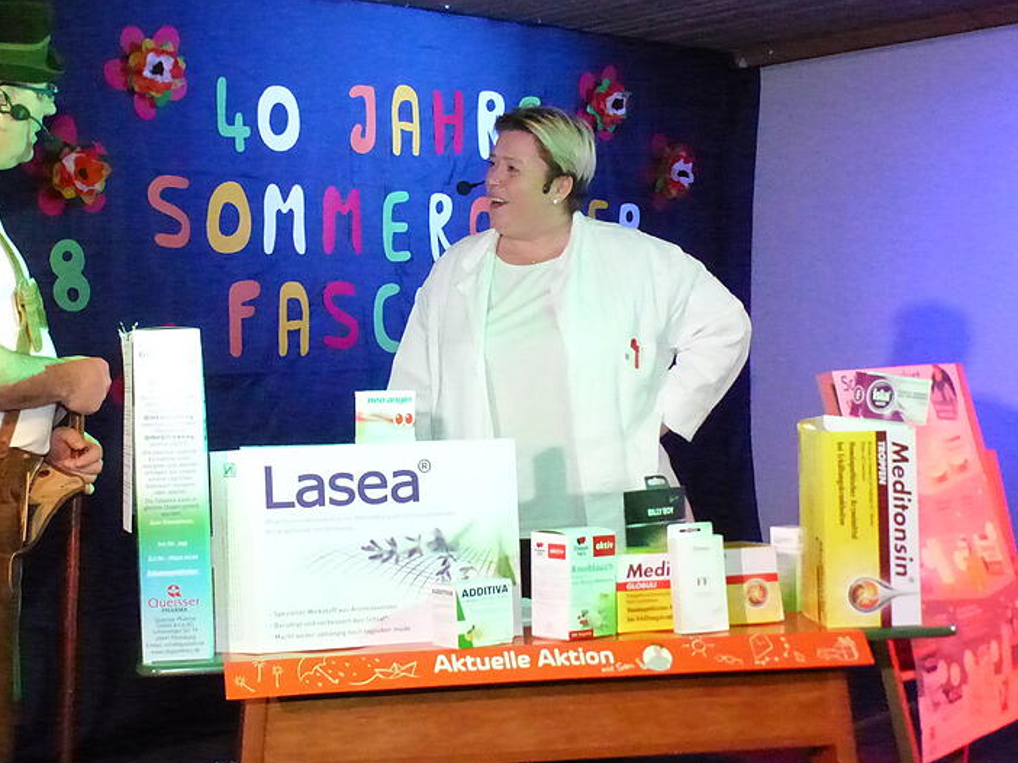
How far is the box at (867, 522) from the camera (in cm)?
289.3
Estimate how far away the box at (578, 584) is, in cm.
283.8
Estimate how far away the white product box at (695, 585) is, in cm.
281.7
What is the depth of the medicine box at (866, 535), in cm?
289.3
